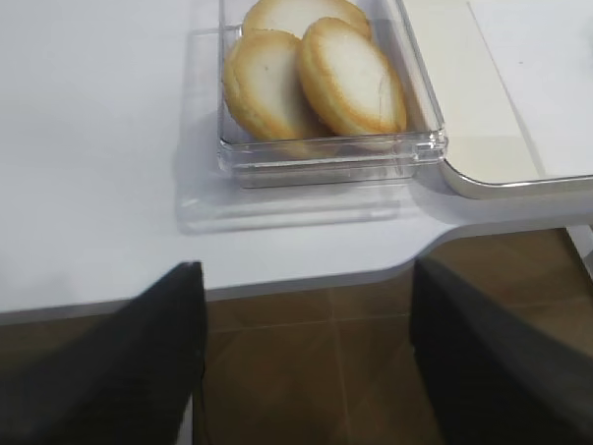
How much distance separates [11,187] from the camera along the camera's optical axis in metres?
0.321

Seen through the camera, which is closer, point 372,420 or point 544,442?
point 544,442

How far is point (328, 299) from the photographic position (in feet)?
3.603

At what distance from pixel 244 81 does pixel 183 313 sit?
8.62 inches

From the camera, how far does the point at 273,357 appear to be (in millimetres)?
1022

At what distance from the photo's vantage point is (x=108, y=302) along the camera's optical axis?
0.277 m

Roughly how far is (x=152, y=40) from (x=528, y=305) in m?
0.987

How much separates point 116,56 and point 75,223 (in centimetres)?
16.5

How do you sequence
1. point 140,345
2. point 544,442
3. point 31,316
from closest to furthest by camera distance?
point 544,442 → point 140,345 → point 31,316

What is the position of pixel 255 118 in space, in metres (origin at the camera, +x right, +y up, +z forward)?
(-0.025, 0.064, 0.292)

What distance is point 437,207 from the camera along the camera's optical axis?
0.316m

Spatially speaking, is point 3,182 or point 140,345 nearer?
point 140,345

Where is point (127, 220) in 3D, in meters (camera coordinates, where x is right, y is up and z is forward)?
(-0.107, 0.001, 0.308)

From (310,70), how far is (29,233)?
19.9cm

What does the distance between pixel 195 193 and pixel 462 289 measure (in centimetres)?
24.7

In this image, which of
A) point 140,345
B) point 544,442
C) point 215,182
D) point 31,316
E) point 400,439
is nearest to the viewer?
point 544,442

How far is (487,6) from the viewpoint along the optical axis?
42.8cm

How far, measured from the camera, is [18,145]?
0.341 metres

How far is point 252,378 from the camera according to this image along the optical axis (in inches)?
39.26

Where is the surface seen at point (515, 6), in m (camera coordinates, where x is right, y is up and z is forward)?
(0.199, 0.196, 0.429)

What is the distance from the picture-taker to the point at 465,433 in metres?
0.086

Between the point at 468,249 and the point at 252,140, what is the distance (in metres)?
0.981
